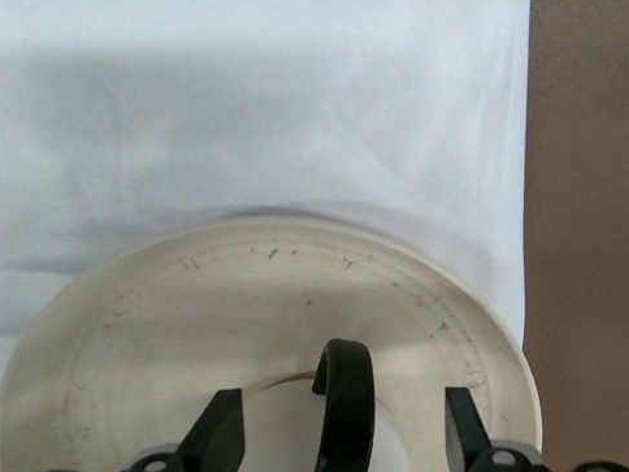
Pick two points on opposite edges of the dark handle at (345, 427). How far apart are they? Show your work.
Actual span ≈ 1.6 cm
Opposite edges: (323, 427), (373, 429)
Span in pixels = √((373 − 323)² + (429 − 427)²) = 50 px
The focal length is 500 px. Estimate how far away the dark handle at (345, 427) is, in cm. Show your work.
Depth = focal length × actual span ÷ span in pixels = 500 × 1.6 ÷ 50 = 16.0 cm
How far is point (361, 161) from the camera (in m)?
0.205
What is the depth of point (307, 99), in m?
0.196
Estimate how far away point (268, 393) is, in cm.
21.3
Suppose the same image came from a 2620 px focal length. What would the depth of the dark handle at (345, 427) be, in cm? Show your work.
Depth = focal length × actual span ÷ span in pixels = 2620 × 1.6 ÷ 50 = 83.8 cm
